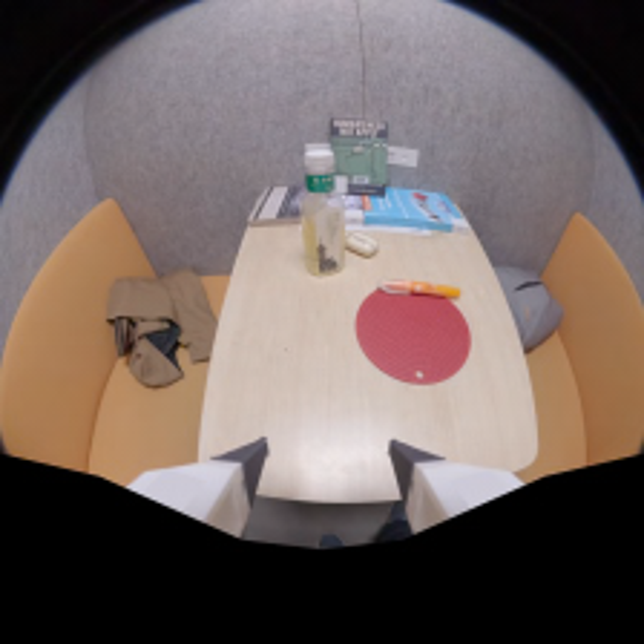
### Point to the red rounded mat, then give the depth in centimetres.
(415,334), 33.0 cm

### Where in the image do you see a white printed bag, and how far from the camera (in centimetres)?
white printed bag not visible

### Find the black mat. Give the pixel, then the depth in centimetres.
no black mat in view

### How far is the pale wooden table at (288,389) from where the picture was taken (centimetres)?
29.1

